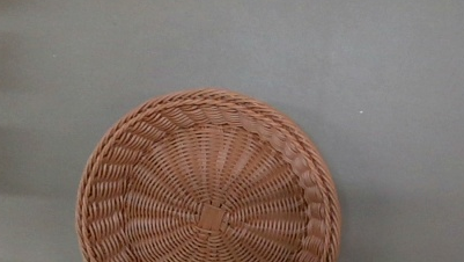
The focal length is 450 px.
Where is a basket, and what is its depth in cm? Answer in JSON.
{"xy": [207, 219], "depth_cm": 52.9}
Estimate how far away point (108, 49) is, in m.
0.52
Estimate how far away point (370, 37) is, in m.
0.51
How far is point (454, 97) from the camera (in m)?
0.51
